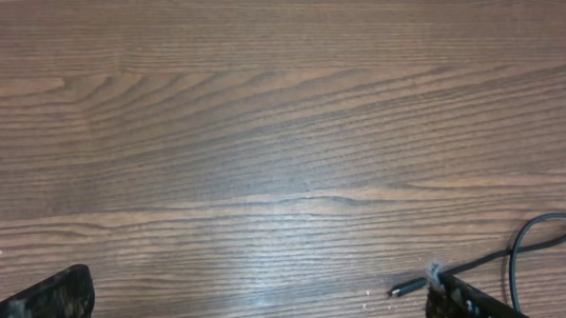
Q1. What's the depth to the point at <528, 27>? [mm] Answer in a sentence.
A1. Measured from the camera, the point at <528, 27> is 403mm away.

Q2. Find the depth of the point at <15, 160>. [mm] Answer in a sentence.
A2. The point at <15, 160> is at a depth of 257mm.

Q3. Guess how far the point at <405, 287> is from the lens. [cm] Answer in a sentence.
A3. The depth of the point at <405, 287> is 27.3cm.

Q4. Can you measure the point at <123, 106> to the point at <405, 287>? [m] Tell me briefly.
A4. Straight-line distance, the point at <123, 106> to the point at <405, 287>: 0.276m.

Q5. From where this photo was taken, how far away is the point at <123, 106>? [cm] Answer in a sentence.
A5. From the viewpoint of this photo, the point at <123, 106> is 28.8cm away.

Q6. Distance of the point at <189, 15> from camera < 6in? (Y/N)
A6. N

